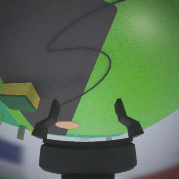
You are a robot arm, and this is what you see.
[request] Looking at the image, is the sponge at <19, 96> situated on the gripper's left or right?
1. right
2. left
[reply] 2
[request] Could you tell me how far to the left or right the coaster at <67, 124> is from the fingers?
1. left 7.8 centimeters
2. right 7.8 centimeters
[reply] 1
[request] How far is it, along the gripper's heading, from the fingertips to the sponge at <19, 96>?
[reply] 0.8 centimeters
